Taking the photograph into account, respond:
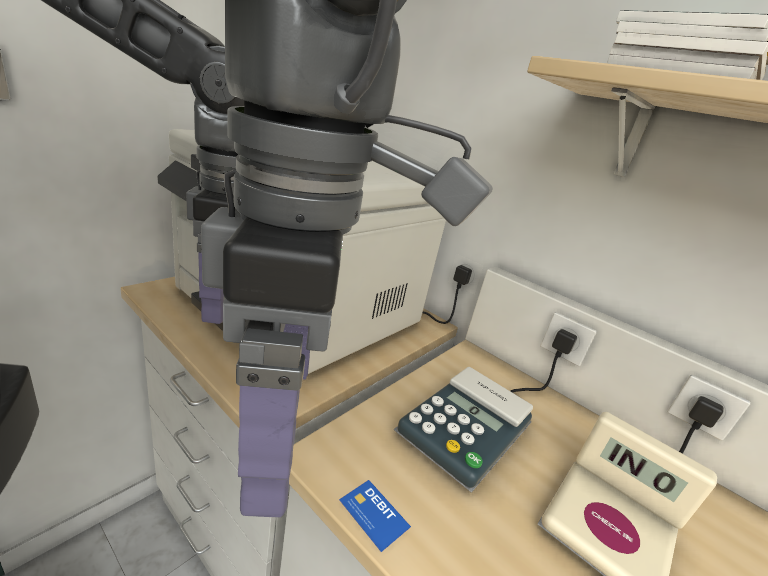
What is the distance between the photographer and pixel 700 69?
46.0 centimetres

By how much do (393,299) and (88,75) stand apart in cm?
72.5

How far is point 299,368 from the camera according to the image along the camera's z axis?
17.4cm

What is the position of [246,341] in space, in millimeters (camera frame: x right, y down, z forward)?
(-57, 22, 166)

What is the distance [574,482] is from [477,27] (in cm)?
86.7

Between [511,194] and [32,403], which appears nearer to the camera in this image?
[32,403]

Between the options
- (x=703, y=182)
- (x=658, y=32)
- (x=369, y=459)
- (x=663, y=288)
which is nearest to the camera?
(x=658, y=32)

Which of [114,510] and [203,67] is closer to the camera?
[203,67]

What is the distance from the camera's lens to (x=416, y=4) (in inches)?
35.95

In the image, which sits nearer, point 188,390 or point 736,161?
point 736,161

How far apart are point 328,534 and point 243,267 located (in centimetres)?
58.5

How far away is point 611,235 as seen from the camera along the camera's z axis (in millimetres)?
757

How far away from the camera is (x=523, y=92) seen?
804 millimetres

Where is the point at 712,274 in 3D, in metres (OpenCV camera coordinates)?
(0.547, -0.022, 0.672)

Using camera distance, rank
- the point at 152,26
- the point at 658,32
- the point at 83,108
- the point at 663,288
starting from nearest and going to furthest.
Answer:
the point at 152,26
the point at 658,32
the point at 663,288
the point at 83,108

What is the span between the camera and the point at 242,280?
16.7cm

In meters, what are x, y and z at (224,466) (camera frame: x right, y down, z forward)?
(-0.329, 0.368, 0.833)

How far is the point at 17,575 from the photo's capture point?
3.429ft

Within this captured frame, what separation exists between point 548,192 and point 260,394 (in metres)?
0.78

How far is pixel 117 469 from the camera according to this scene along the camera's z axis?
3.853 ft

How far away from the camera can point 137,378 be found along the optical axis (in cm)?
110.0

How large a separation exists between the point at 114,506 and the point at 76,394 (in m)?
0.45

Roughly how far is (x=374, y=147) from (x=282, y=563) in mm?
819
